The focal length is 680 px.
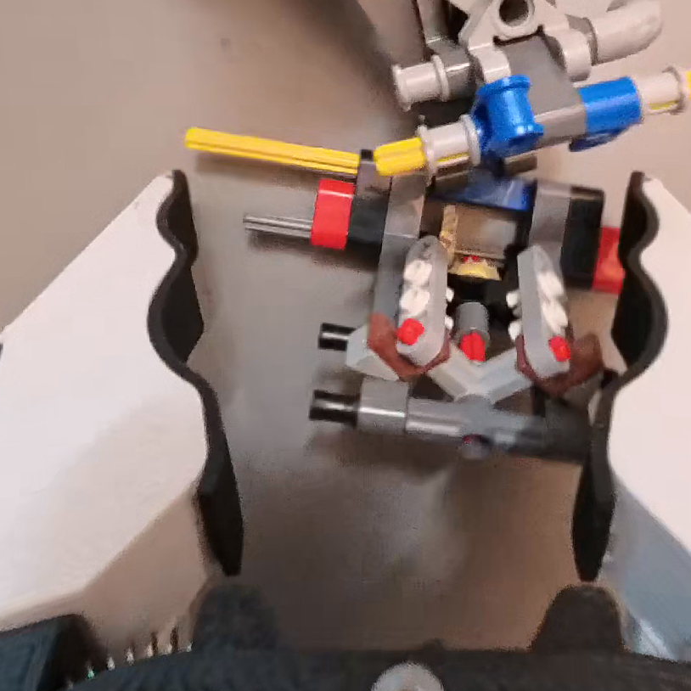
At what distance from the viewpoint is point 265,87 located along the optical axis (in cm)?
16.0

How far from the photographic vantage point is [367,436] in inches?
6.80

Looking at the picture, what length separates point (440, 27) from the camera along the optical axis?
4.39 inches

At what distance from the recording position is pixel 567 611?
62 millimetres

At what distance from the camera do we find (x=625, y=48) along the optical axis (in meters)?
0.100

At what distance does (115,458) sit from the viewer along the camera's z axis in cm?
7.8

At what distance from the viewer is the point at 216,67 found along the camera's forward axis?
16.0 cm
